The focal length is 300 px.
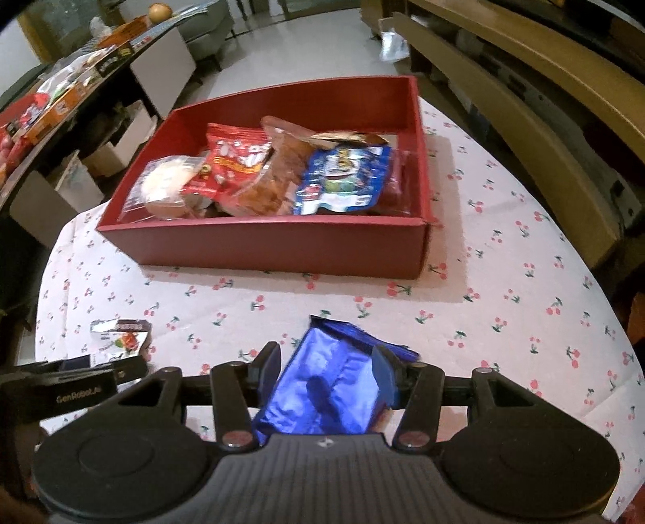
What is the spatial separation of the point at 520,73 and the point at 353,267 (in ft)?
1.128

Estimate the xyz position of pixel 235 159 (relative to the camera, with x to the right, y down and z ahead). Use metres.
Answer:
(-0.082, -0.111, 0.249)

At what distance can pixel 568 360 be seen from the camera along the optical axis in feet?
0.539

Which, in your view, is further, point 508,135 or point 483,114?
point 483,114

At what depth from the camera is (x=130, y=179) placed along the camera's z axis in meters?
0.253

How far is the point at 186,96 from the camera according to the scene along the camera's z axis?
117.8cm

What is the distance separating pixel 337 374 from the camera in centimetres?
18.7

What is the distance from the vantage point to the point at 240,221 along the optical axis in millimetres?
182

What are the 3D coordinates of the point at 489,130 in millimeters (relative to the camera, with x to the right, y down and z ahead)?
(301, -277, 440)

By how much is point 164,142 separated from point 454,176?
0.321 metres

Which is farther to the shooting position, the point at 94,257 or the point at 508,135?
the point at 94,257

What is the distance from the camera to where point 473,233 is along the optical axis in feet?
0.741

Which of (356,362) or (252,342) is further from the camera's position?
(252,342)

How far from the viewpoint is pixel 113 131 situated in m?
0.668

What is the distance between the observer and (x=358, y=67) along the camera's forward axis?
0.974 metres

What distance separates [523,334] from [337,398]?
0.141 m

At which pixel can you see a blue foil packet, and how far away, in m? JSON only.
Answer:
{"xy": [327, 382], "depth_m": 0.186}

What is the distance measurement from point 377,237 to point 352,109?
18.7 centimetres

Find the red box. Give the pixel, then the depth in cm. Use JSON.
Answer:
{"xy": [282, 245], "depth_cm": 20.1}
